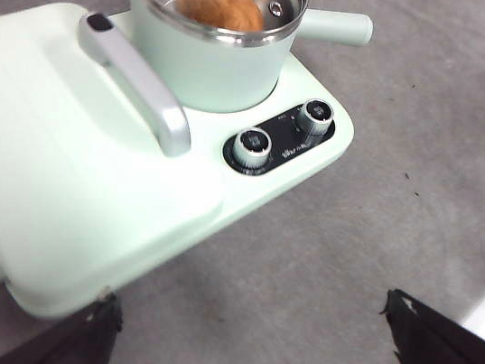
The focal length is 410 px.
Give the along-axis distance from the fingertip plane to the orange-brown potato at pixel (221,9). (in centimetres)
28.7 cm

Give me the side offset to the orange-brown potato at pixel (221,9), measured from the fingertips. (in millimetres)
29 mm to the left

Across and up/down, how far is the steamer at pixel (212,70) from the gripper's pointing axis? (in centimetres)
3.7 cm to the left, 5.7 cm up

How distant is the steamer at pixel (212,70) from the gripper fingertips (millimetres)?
273 mm

